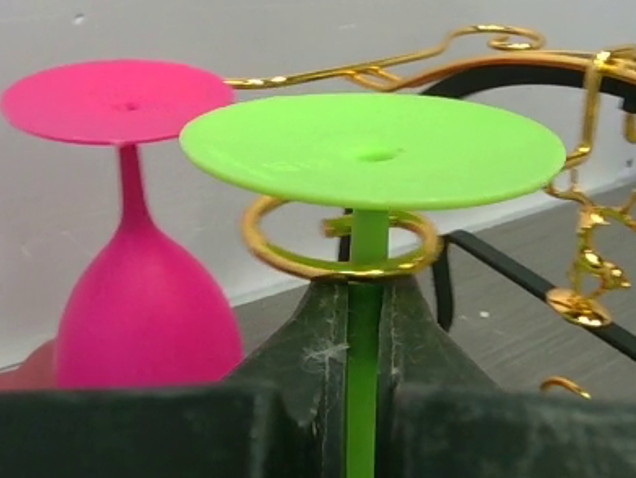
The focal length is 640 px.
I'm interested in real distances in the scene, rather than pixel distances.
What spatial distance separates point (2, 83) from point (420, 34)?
1.047 feet

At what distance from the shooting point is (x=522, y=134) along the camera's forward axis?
126 millimetres

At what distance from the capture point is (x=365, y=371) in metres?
0.12

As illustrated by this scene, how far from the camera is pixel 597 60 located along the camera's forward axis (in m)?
0.18

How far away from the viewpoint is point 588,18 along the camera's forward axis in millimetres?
625

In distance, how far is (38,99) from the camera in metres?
0.22

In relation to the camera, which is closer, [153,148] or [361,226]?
[361,226]

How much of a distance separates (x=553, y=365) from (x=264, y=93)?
30.7 centimetres

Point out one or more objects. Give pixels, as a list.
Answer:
- pink glass (145, 288)

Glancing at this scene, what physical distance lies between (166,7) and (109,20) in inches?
1.46

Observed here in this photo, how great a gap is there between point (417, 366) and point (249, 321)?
0.44 m

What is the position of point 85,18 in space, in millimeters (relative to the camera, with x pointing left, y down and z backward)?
(143, -137, -399)

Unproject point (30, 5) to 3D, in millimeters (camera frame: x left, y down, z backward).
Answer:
(169, -137, -381)

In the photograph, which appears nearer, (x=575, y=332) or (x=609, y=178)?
(x=575, y=332)

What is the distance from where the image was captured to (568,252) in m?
0.63

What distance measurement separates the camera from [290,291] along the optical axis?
1.886ft

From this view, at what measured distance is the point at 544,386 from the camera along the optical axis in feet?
1.53

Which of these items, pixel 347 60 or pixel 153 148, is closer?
pixel 153 148
